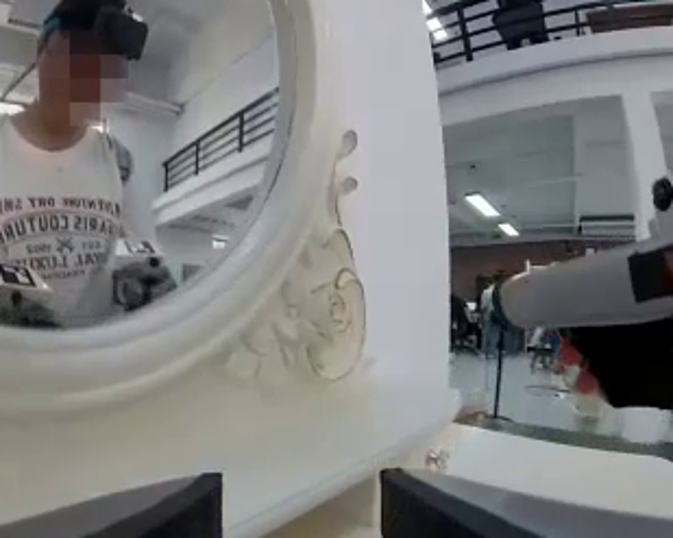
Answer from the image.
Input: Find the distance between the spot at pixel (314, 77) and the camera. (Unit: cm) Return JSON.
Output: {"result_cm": 36.8}
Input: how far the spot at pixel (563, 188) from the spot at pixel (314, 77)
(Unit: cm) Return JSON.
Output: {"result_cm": 484.8}
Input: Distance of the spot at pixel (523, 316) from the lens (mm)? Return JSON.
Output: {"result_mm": 142}
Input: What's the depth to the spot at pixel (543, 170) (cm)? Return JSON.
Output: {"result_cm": 375.2}
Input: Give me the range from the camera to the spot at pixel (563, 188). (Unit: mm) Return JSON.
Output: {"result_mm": 4032}
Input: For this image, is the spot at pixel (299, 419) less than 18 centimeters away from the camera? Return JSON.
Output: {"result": false}
